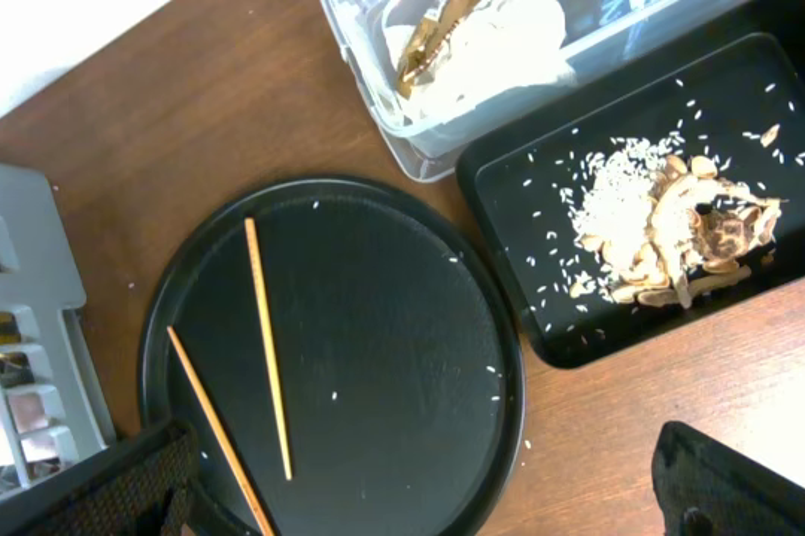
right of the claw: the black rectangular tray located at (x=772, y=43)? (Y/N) Y
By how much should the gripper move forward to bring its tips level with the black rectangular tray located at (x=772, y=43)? Approximately 33cm
